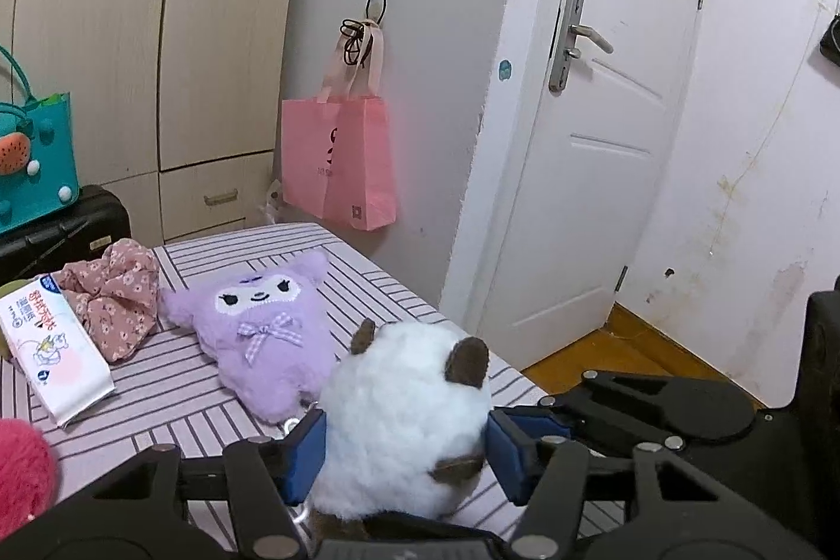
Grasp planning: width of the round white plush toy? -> 0.052 m
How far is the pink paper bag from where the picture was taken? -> 0.817 m
